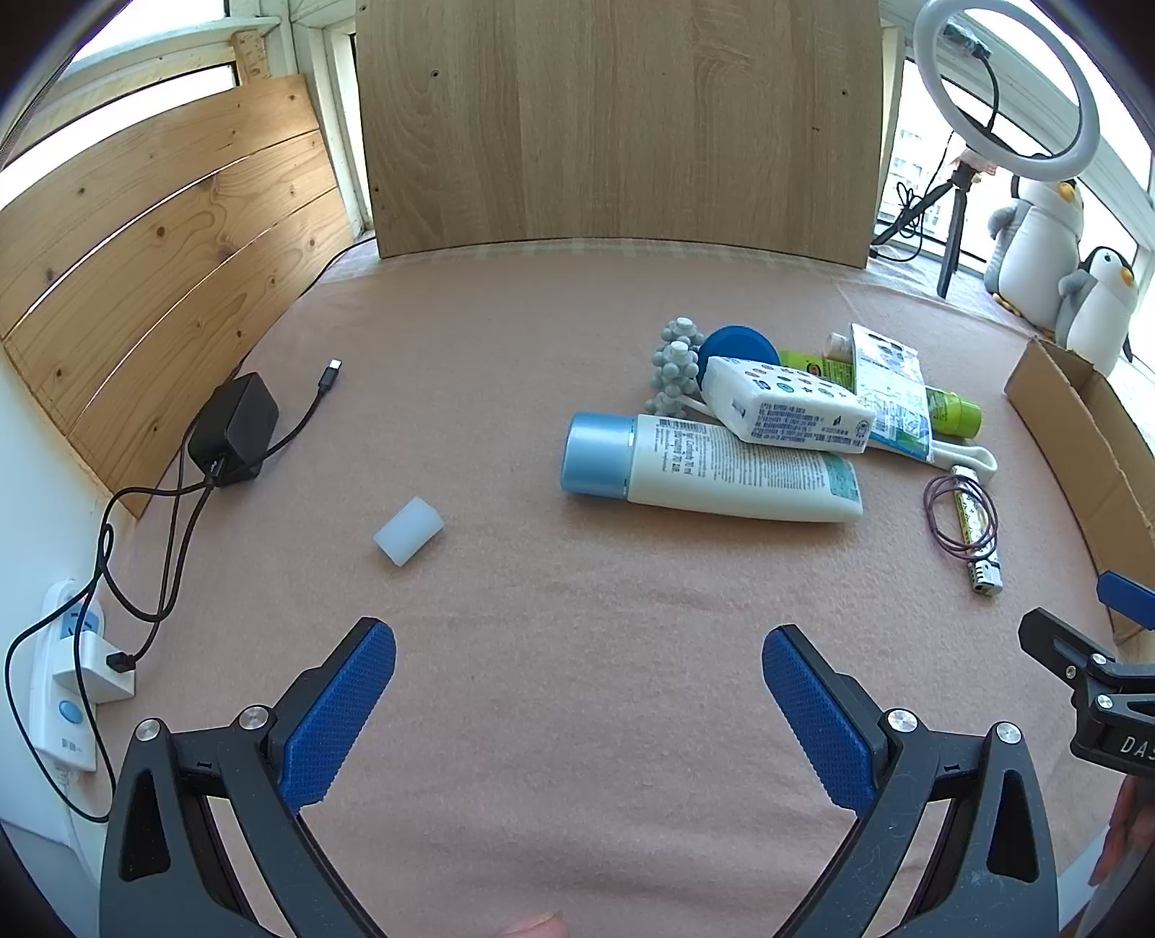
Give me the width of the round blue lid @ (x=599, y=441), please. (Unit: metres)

The round blue lid @ (x=599, y=441): about 0.029 metres.

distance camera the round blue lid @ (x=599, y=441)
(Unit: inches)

It's about 7.4 inches away.

